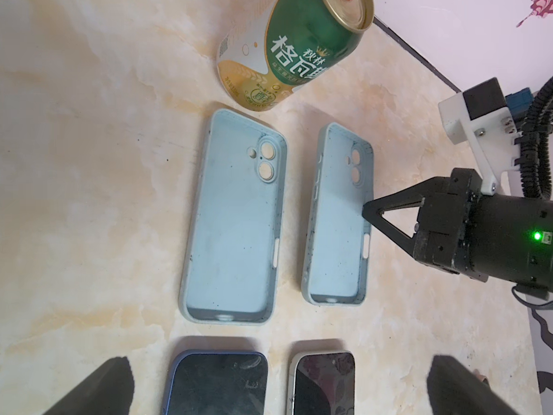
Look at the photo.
How far away along the pointing direction is the phone case at (x=228, y=283) from the gripper fingertips?
[1] 11.9 cm [2] 25.9 cm

[1]

Sideways, where's the phone case at (x=228, y=283) compared to the fingertips?
[1] right 3.5 cm [2] left 3.5 cm

[2]

